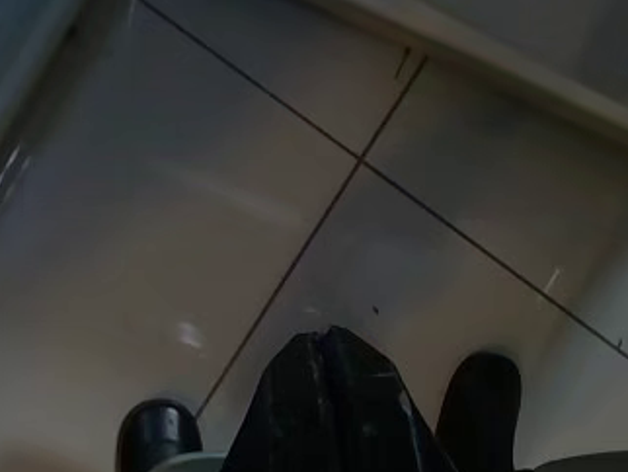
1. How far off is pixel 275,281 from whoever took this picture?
around 0.695 m
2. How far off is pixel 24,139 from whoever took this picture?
around 0.641 m
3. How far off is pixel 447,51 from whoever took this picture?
around 0.712 m
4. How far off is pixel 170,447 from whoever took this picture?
around 0.641 m
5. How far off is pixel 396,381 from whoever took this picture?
around 0.090 m
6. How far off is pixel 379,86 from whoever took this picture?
around 0.716 m
